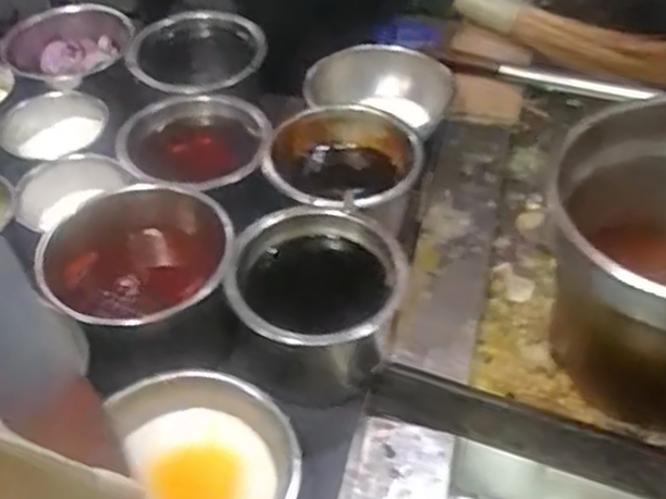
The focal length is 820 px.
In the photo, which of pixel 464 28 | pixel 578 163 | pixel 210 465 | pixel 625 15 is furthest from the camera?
pixel 625 15

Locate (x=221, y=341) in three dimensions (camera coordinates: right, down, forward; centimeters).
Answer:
(-11.9, 9.8, 86.6)

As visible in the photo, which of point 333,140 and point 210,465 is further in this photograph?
point 333,140

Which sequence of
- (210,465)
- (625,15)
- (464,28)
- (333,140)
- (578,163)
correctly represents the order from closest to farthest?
(210,465), (578,163), (333,140), (464,28), (625,15)

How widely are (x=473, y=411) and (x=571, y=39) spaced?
0.596 m

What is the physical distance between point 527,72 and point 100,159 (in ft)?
1.818

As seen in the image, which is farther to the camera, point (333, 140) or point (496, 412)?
point (333, 140)

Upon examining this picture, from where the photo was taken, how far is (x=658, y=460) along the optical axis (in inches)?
27.58

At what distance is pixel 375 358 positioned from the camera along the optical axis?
78.8 cm

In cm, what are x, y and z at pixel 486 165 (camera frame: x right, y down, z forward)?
(18.4, -10.0, 100.1)

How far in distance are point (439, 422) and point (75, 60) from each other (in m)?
0.710

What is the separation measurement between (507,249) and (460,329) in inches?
6.33

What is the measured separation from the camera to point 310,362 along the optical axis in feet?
2.548

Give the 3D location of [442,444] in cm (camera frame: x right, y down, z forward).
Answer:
(9.5, 17.0, 72.1)

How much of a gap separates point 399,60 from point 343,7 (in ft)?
0.586

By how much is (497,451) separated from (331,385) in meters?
0.161

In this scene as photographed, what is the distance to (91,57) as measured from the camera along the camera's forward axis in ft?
3.602

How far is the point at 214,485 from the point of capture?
66.9cm

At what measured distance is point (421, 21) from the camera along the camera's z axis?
3.755 feet

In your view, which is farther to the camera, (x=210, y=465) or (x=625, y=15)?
(x=625, y=15)

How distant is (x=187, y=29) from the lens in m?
1.033

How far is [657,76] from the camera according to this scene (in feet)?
3.525

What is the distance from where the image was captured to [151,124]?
86.5cm
